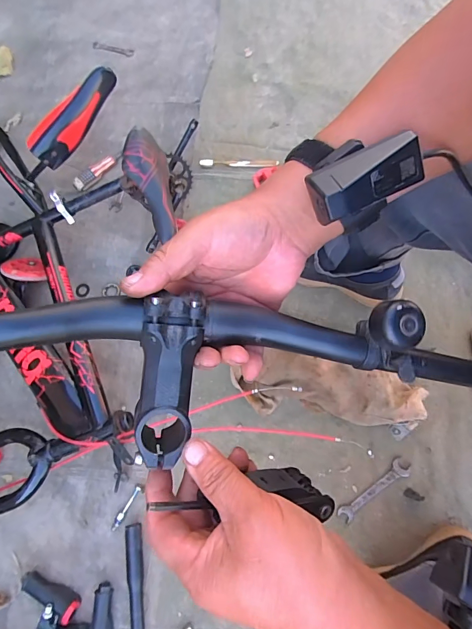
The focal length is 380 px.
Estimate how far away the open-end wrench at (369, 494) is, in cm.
66.4
